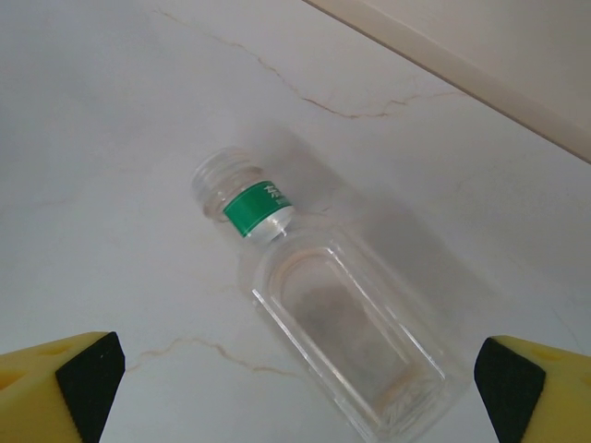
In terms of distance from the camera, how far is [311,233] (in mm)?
225

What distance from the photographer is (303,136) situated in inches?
9.56

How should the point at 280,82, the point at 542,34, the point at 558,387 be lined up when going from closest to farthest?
1. the point at 558,387
2. the point at 542,34
3. the point at 280,82

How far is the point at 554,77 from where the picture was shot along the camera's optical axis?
0.665 ft

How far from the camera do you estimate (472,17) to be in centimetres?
20.7

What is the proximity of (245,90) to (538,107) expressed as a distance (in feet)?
0.626

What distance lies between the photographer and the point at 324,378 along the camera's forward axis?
0.202 m

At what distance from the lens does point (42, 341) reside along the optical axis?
216 mm

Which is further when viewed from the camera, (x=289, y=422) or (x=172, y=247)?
(x=172, y=247)

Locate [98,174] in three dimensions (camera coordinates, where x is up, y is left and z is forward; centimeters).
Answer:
(3.2, 13.2, 24.4)

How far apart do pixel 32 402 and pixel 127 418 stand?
0.165 meters

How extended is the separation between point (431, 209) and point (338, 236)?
0.198ft

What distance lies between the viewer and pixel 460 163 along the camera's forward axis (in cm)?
23.2

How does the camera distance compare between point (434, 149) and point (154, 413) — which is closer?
point (154, 413)

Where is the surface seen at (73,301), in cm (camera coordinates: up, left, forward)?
(-4.9, 13.6, 22.2)

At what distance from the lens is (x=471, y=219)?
0.727 feet

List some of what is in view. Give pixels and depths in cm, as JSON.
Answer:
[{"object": "back wall", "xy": [480, 74], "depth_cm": 23.3}]

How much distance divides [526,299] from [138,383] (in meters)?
0.229
